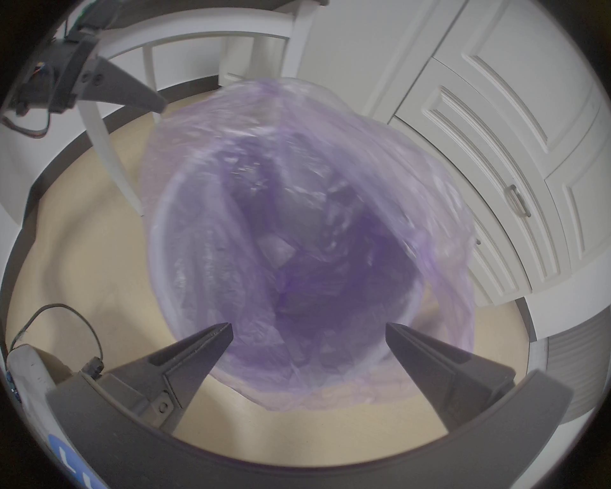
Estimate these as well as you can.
From where the camera stands, is the spot at column 335, row 95 or the spot at column 415, row 123 closer?
The spot at column 415, row 123 sits closer.
From this vantage point, how far off is the spot at column 382, row 117? A rough figure will do.
35 centimeters or so.
At what distance from the camera does the spot at column 333, row 96 appear? A rough figure will do.
It's roughly 38 centimeters from the lens.
Give me the range from the camera to the spot at column 446, row 165. A rough figure will do.
Close to 33 centimeters.
Give the depth of the spot at column 363, row 112 relative to the camera. A rough figure will do.
Depth: 37 centimeters.
In the actual world, the spot at column 333, row 96 is how far from the spot at column 363, row 112? A rough figure will do.
I'd say 10 centimeters.
